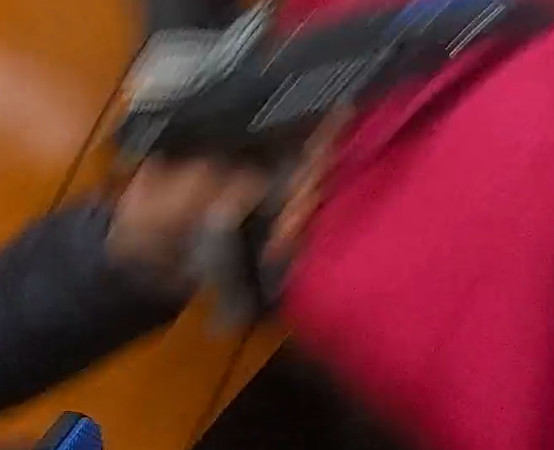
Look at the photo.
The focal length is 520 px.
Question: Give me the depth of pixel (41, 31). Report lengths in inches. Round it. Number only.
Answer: 39

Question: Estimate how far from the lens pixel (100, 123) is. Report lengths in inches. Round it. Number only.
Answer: 42

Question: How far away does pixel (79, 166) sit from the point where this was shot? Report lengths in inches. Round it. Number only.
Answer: 42

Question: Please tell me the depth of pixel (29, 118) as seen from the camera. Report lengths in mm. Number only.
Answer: 1003

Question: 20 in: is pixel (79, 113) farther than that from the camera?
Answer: Yep

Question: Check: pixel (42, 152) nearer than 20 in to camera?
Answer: Nope

